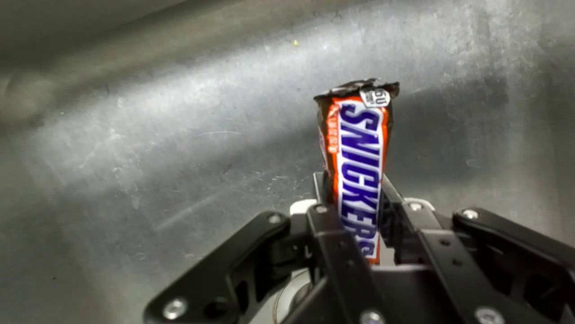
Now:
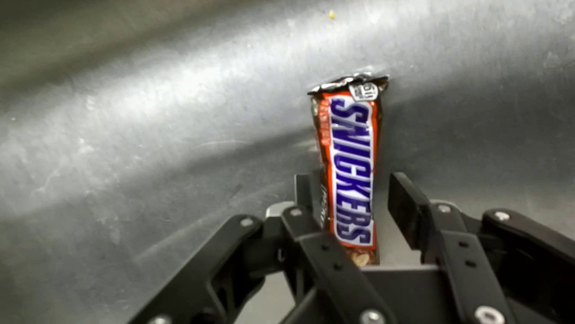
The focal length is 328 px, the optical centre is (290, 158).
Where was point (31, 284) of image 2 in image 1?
[71, 239]
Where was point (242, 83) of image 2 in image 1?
[232, 89]
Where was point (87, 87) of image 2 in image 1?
[119, 91]
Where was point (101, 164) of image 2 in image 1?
[127, 147]
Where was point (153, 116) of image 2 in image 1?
[167, 112]
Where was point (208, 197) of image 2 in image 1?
[206, 173]
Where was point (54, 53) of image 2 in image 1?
[95, 65]
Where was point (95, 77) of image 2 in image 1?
[125, 83]
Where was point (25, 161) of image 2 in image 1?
[70, 145]
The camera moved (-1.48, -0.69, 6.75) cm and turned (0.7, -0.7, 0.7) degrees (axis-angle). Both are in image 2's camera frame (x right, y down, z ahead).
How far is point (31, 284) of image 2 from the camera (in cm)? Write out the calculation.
Match in image 1: (71, 239)
Lens distortion: small
Without the rotation = (71, 239) rotated by (-0.7, 0.7, -0.7) degrees = (77, 245)
Parallax in x = 77 - 31 = 46 px
Pixels from centre = 77 - 290 = -213 px
Depth = (focal length * move right - pixels from centre * move ahead) / parallax = (328 * (-1.48) - (-213) * 6.75) / 46 = (-485.44 - (-1437.75)) / 46 = 952.31 / 46 = 20.7 cm
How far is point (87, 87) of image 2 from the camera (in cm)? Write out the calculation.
Match in image 1: (119, 91)
Lens distortion: small
Without the rotation = (119, 91) rotated by (-0.7, 0.7, -0.7) degrees = (124, 98)
Parallax in x = 124 - 87 = 37 px
Pixels from centre = 124 - 290 = -166 px
Depth = (focal length * move right - pixels from centre * move ahead) / parallax = (328 * (-1.48) - (-166) * 6.75) / 37 = (-485.44 - (-1120.5)) / 37 = 635.06 / 37 = 17.2 cm
